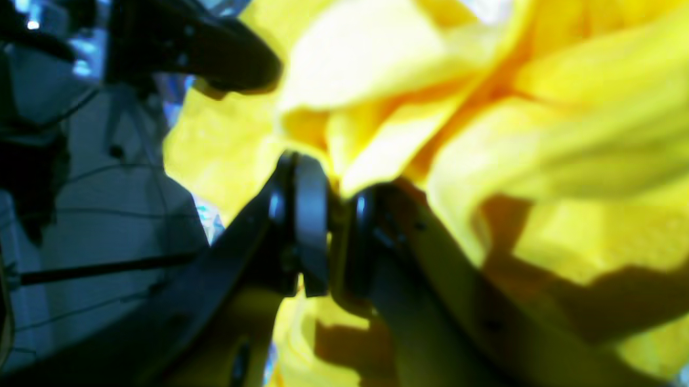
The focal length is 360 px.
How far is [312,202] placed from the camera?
9.2 cm

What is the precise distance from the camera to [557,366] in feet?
0.163

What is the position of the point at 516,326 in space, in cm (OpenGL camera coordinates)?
(2.6, -2.1, -5.7)

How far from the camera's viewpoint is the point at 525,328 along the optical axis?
56 millimetres

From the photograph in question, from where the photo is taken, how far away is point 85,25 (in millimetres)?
174

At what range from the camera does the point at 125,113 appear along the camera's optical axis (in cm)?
161.1

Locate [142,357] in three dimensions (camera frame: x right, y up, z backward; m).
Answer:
(-0.028, -0.023, -0.048)

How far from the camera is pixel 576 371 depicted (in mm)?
49

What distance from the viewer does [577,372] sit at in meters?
0.049

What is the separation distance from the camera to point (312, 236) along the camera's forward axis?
0.092 m

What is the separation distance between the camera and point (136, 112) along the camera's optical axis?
1581 millimetres
